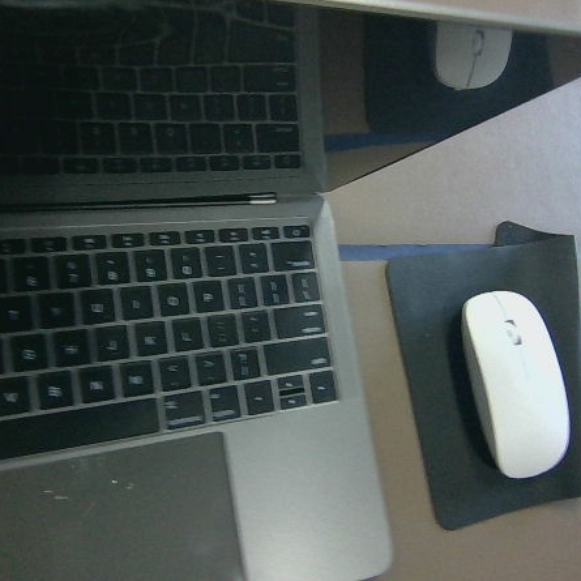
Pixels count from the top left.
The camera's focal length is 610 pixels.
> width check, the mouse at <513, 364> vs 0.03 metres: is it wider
yes
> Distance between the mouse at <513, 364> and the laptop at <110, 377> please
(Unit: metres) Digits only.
0.231
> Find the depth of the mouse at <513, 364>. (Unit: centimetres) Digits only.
36.1
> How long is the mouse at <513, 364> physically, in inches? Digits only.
4.4
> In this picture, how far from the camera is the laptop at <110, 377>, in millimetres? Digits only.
300
